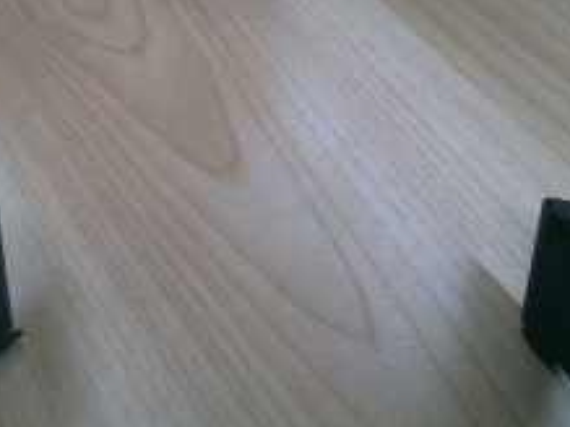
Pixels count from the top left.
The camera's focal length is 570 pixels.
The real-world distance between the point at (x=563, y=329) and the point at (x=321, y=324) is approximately 36mm.
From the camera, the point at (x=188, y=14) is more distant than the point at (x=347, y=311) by 25mm.
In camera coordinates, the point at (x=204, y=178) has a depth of 109mm.
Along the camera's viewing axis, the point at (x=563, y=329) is 84mm out.
